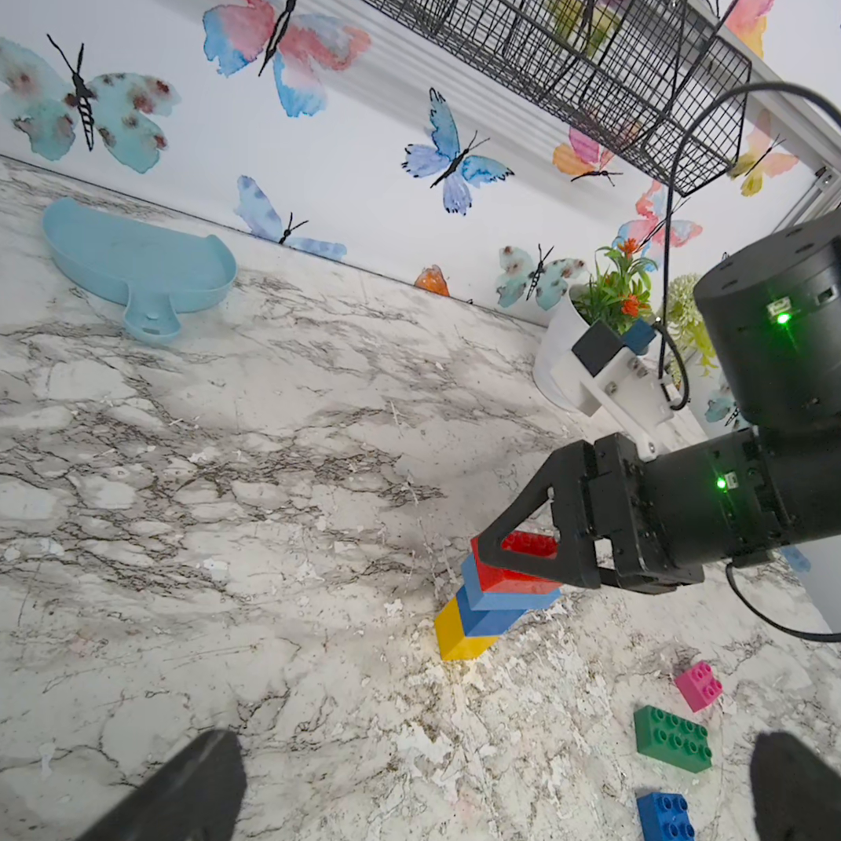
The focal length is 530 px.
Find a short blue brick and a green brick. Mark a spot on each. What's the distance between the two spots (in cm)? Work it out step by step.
Short blue brick: at (481, 622), depth ≈ 33.6 cm
Green brick: at (670, 740), depth ≈ 43.1 cm
Offset across the image ≈ 19.2 cm
Depth offset = 43.1 - 33.6 = 9.5 cm
Total distance = sqrt(offset across the image^2 + depth offset^2) = sqrt(19.2^2 + 9.5^2) = 21.4 cm
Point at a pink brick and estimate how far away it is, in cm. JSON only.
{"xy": [701, 687], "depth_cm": 48.4}
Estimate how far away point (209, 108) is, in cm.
54.9
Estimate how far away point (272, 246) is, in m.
0.615
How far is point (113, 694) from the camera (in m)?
0.288
